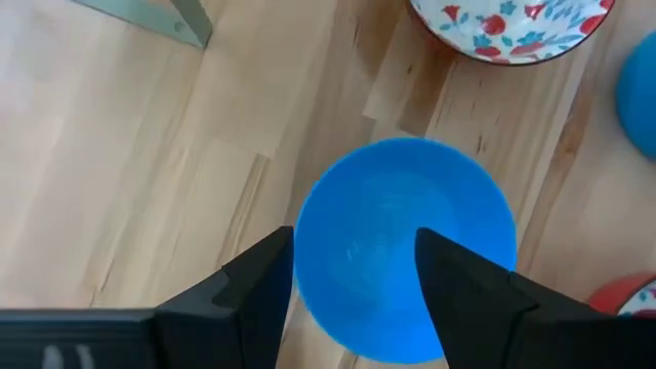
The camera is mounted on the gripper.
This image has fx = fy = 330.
Input: The direction from the floral bowl at column 502, row 31 to the blue bowl at column 404, row 185 in the image: down or up?
Output: down
Input: Which lateral direction should the end effector move to get clear of the floral bowl at column 502, row 31?
Output: left
Input: Right or left — which way should the gripper go to back away from the blue bowl at column 404, row 185?
Output: left
